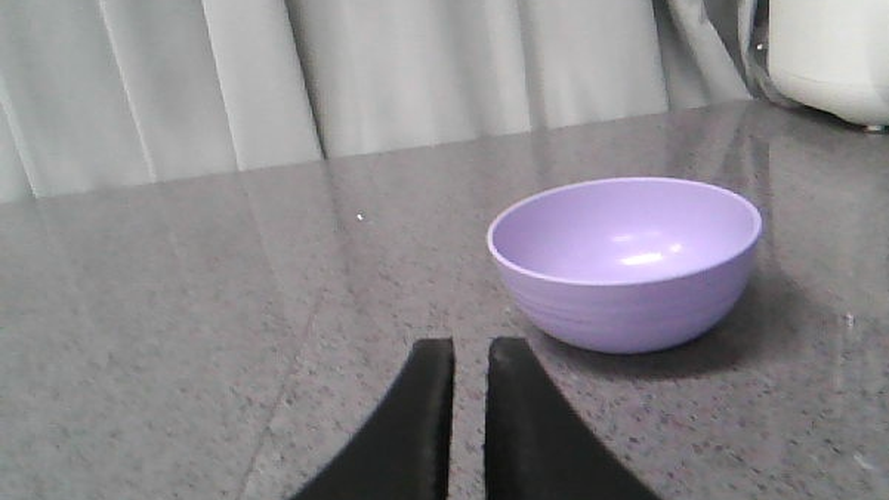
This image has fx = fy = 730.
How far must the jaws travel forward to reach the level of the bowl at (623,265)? 27.3 cm
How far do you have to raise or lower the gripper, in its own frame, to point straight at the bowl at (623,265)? 10.8 cm down
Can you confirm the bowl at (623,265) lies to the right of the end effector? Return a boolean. true
